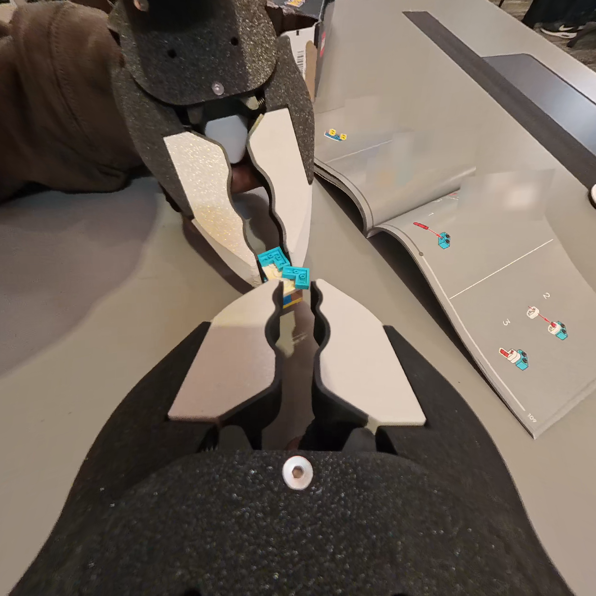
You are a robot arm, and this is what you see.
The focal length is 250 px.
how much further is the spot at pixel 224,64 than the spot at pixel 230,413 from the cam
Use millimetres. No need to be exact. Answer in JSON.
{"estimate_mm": 58}

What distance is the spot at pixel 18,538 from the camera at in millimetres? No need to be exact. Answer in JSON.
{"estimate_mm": 128}

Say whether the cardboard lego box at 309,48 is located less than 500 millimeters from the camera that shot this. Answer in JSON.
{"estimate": true}

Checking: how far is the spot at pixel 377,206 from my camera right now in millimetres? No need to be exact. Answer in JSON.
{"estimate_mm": 213}

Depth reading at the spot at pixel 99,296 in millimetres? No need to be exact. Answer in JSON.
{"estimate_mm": 190}

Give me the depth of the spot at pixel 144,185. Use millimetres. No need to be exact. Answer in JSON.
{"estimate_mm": 244}

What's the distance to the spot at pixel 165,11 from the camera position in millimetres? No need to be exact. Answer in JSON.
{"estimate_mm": 114}

